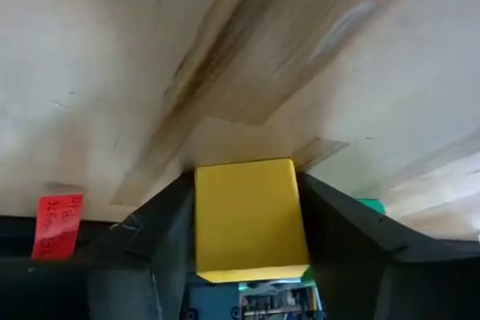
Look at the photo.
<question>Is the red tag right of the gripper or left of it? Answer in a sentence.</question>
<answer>To grasp the red tag, the jaws have to slide left.</answer>
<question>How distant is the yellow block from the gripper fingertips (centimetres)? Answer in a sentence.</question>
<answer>Right now, the yellow block is 1.9 centimeters from the gripper tips.</answer>
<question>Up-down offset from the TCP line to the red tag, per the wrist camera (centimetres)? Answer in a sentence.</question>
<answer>In the tool frame, the up-or-down offset from the tool line to the red tag is 1.6 centimeters down.</answer>
